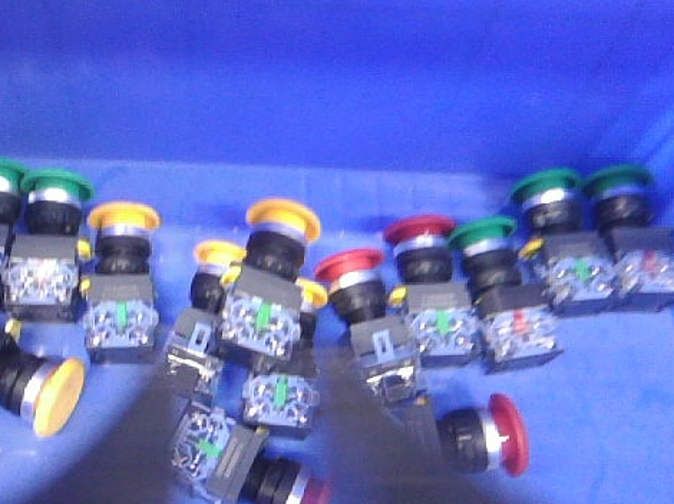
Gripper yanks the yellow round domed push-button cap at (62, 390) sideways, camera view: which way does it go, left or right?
right

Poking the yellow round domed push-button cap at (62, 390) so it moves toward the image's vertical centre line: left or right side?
left

